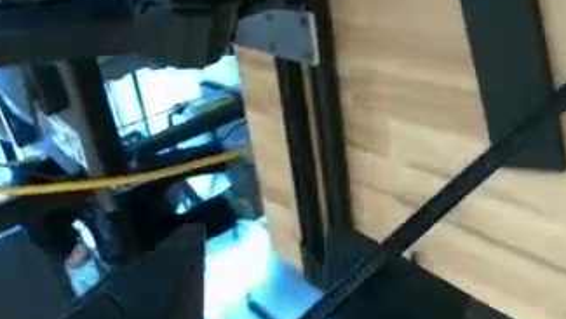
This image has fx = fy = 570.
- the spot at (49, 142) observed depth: 108.3 cm
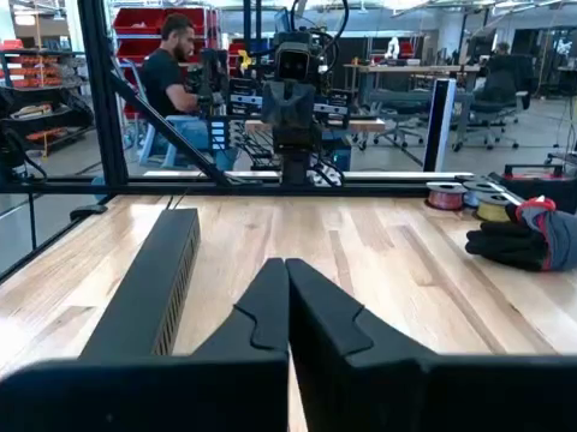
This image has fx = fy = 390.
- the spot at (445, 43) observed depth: 430.3 cm
